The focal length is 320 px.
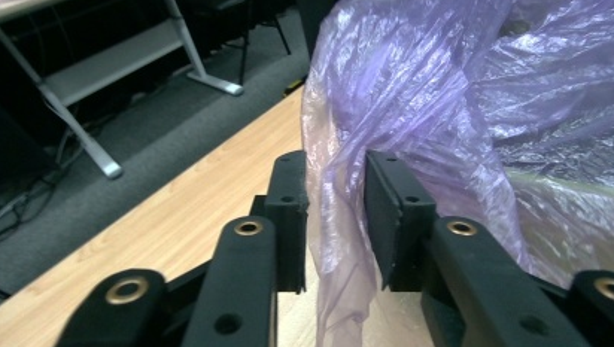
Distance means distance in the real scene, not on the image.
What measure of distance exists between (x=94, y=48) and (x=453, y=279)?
204.1cm

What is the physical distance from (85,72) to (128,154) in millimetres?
441

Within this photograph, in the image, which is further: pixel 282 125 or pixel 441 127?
pixel 282 125

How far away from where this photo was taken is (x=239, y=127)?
160.7 centimetres

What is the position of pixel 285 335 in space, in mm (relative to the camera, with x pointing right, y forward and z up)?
(-17, 261, -132)

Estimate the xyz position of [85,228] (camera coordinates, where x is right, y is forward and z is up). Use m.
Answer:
(-0.885, 1.284, -0.221)

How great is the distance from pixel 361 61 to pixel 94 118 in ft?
6.77

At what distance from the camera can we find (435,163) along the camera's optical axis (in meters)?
0.15

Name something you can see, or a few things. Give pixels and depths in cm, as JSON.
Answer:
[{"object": "bag", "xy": [410, 122], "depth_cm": 15.5}]

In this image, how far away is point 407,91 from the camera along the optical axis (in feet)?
0.53

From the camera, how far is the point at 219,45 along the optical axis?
86.39 inches

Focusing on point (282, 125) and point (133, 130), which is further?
point (133, 130)

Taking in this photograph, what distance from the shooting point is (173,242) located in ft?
1.14

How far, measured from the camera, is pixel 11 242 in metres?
1.29

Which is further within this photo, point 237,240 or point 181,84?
point 181,84

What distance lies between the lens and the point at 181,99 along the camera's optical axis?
1899 millimetres

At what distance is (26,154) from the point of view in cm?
132.5

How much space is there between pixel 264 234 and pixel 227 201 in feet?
1.05
